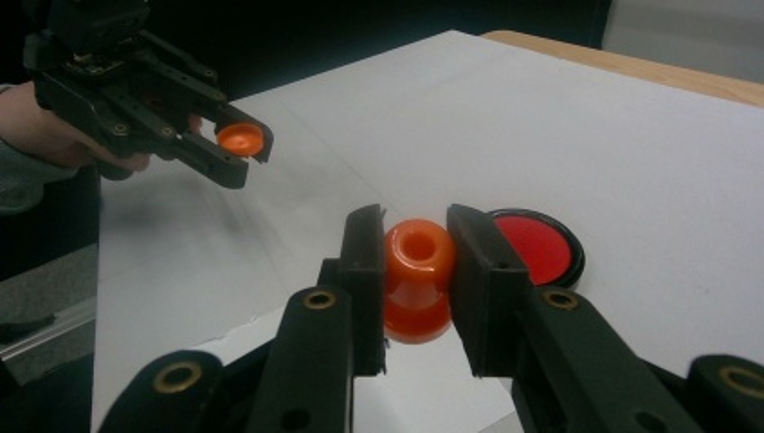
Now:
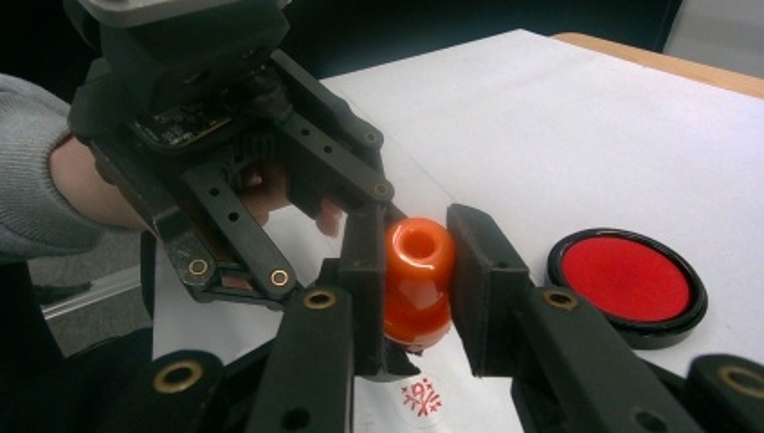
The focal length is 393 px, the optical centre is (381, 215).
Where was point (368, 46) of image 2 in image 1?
[306, 56]
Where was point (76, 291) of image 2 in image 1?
[39, 326]
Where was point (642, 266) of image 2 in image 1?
[533, 239]
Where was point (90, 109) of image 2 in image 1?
moved
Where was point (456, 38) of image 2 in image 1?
[394, 43]
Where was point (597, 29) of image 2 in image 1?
[533, 25]
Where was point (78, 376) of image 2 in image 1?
[26, 402]
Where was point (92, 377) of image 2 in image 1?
[41, 402]
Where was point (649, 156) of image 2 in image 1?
[555, 140]
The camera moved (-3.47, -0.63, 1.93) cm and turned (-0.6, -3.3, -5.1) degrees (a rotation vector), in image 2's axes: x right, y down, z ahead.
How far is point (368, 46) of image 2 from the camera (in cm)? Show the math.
Match in image 1: (306, 56)
Lens distortion: small
Corrected for the turn = (306, 56) rotated by (0.6, 3.3, 5.1) degrees = (343, 48)
Shift in x = 343 - 368 = -25 px
Pixels from centre = 343 - 381 = -38 px
Depth = (focal length * move right - pixels from centre * move ahead) / shift = (393 * (-3.47) - (-38) * 1.93) / (-25) = (-1363.71 - (-73.34)) / (-25) = -1290.37 / (-25) = 51.6 cm
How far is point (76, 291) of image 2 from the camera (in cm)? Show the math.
Match in image 1: (39, 326)
Lens distortion: small
Corrected for the turn = (39, 326) rotated by (0.6, 3.3, 5.1) degrees = (70, 288)
Shift in x = 70 - 76 = -6 px, too small to triangulate
Depth by eye ~ 112.4 cm
